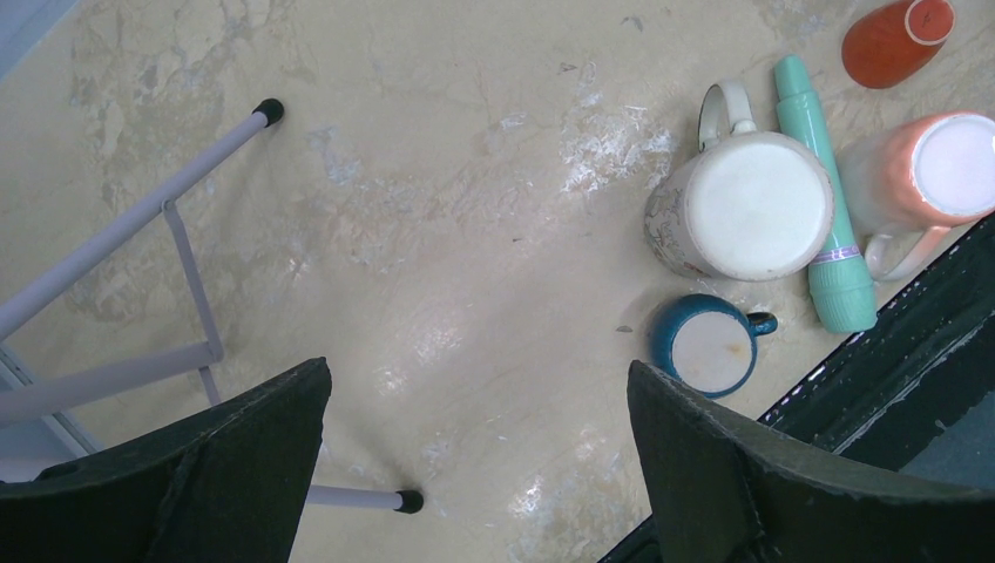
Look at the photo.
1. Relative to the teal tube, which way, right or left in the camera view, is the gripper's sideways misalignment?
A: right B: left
B
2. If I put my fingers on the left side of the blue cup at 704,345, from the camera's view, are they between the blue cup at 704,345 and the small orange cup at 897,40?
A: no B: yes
A
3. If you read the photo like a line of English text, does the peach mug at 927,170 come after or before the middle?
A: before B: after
B
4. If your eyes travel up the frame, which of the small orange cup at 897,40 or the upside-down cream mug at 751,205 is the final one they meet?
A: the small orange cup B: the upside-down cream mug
A
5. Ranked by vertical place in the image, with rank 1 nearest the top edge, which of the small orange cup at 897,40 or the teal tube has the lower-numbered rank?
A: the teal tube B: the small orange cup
B
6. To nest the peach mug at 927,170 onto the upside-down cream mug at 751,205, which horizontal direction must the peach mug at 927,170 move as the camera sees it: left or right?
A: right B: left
B
